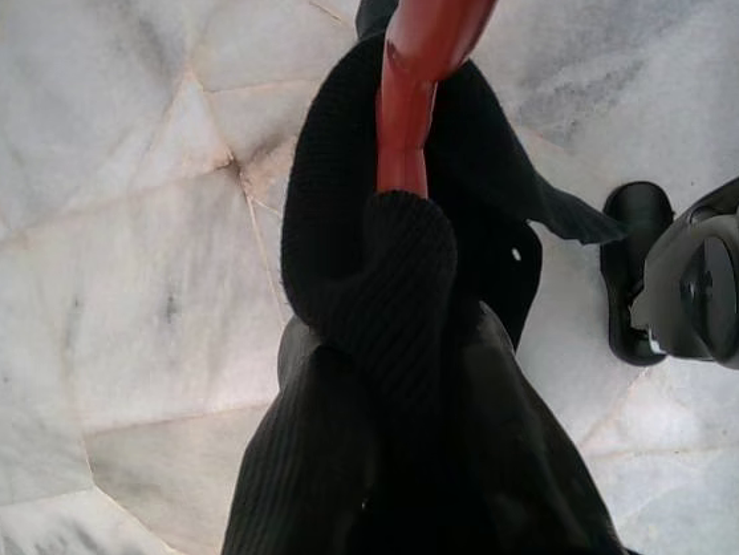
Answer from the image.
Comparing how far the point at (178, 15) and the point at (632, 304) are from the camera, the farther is the point at (178, 15).
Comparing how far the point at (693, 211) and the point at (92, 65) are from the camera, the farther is the point at (92, 65).
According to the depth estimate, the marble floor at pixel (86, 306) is 76.0 cm from the camera.
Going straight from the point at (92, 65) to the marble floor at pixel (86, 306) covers 33.2 cm.
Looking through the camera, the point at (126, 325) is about 74.6 cm away.
